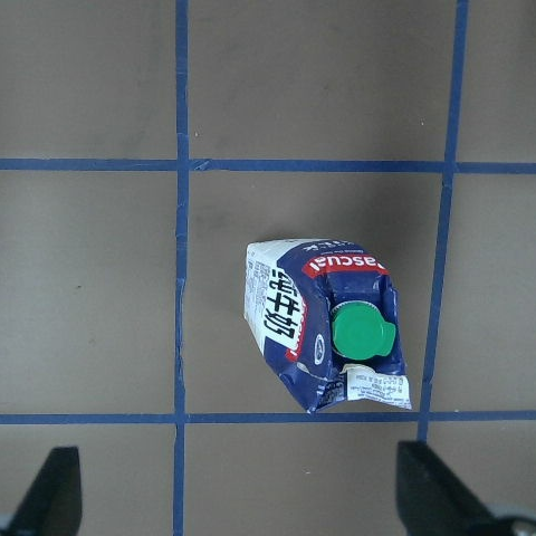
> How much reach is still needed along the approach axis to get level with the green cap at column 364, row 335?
Estimated 0.128 m.
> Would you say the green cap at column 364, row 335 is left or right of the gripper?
Looks like right.
